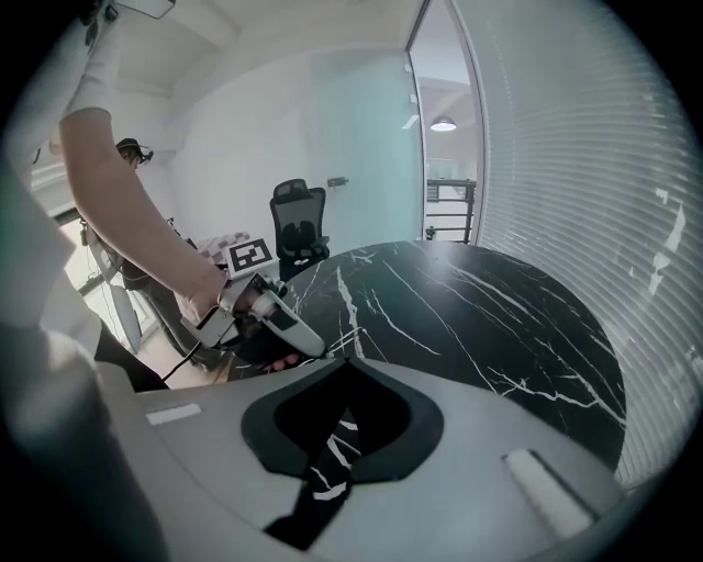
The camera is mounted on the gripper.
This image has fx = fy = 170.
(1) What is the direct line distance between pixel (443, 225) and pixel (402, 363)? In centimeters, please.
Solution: The distance from pixel (443, 225) to pixel (402, 363) is 221.7 centimeters.
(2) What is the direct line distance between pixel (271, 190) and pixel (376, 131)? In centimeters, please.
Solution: The distance from pixel (271, 190) to pixel (376, 131) is 118.6 centimeters.
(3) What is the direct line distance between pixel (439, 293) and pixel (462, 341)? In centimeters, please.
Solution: The distance from pixel (439, 293) to pixel (462, 341) is 13.1 centimeters.
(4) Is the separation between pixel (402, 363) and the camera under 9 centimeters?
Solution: no
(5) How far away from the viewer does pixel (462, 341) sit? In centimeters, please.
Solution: The camera sees pixel (462, 341) at a depth of 22.2 centimeters.
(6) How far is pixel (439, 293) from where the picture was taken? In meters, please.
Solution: Pixel (439, 293) appears at a camera distance of 0.334 meters.
